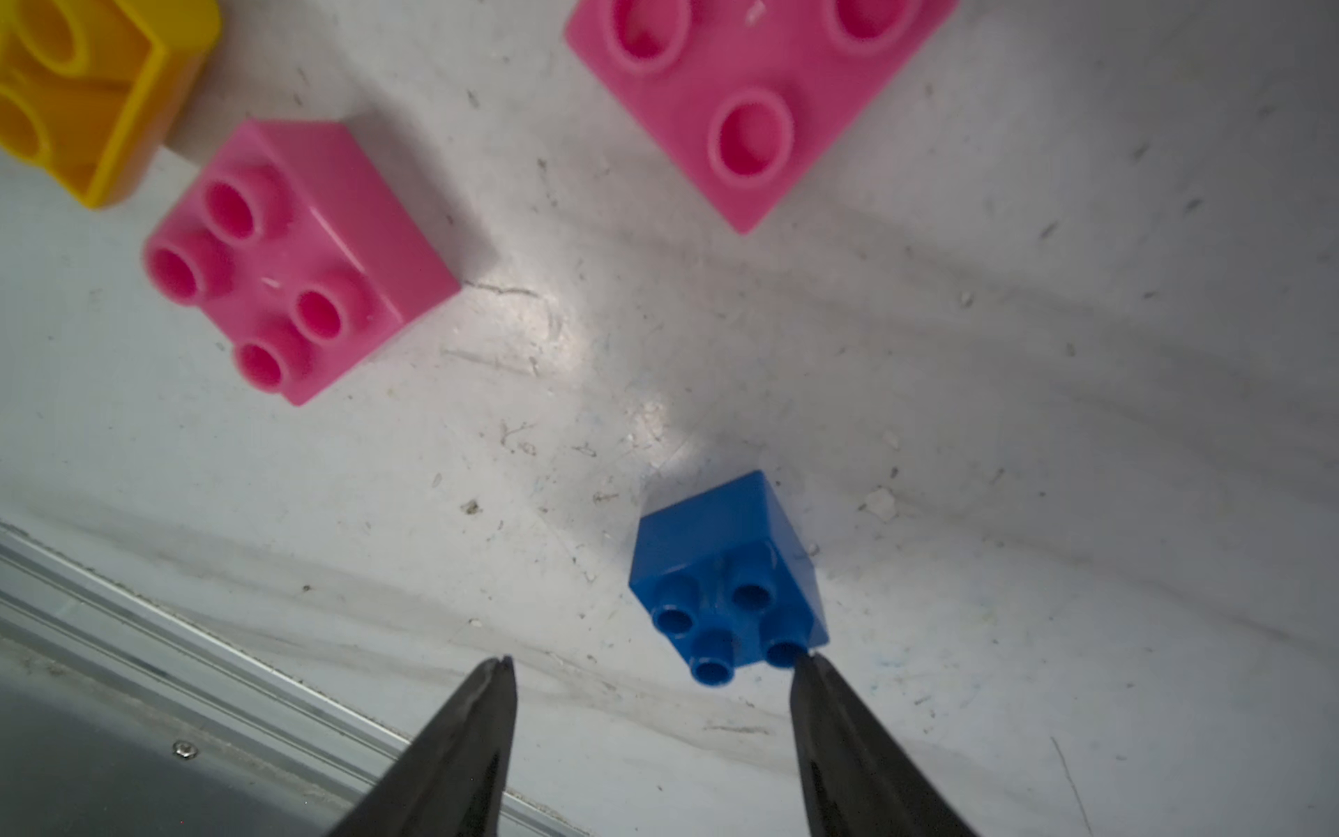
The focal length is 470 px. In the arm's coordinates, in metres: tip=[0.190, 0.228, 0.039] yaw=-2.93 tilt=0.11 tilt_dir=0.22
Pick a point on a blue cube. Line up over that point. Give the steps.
Blue cube: at (727, 572)
Spot straight below the gripper: (665, 578)
Error right in the picture ≈ 0.013 m
Error up in the picture ≈ 0.026 m
Picture right, in the arm's axes = (cos(yaw), sin(yaw)) = (cos(-2.93), sin(-2.93)) = (-0.978, -0.210)
Picture up, in the arm's axes = (-sin(yaw), cos(yaw)) = (0.210, -0.978)
Move = error right × picture right + error up × picture up = 0.013 × (-0.978, -0.210) + 0.026 × (0.210, -0.978) = (-0.007, -0.028) m
Goal = tip + move = (0.190, 0.228) + (-0.007, -0.028) = (0.183, 0.200) m
Length of the move = √((-0.007)² + (-0.028)²) = 0.029 m
Lined up before moving (within 0.02 m)? 0.029 ≥ 0.02, so no
